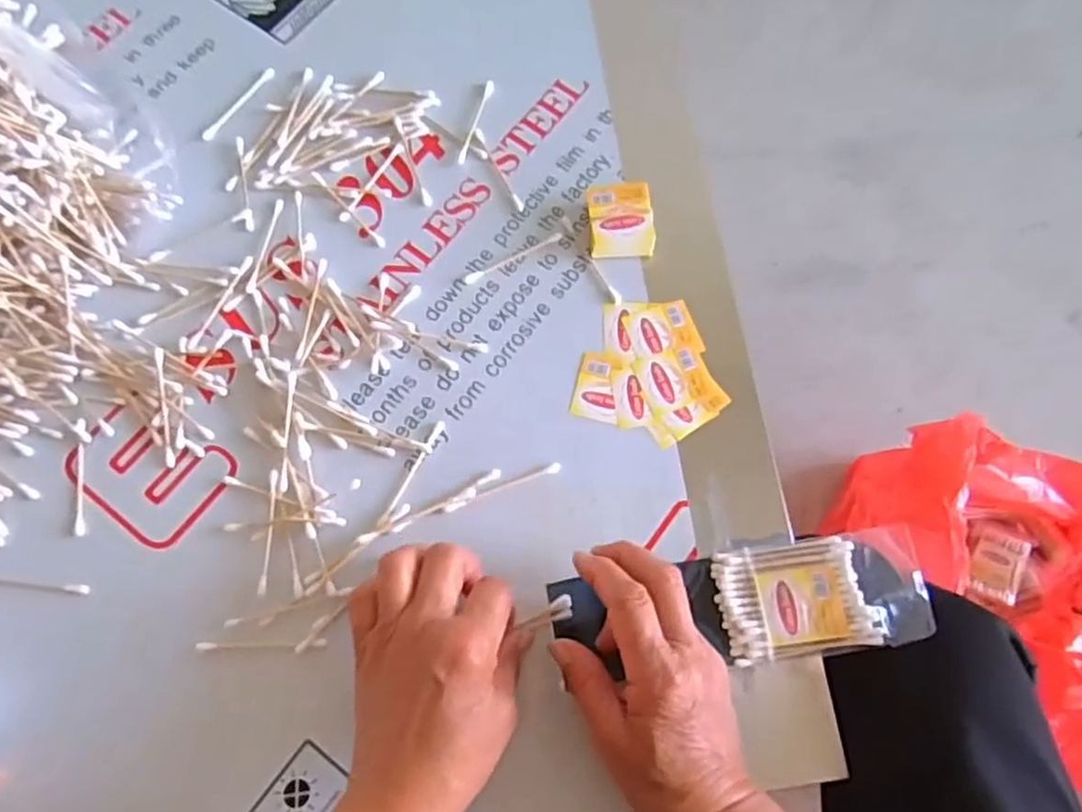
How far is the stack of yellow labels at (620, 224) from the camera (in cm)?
46.8
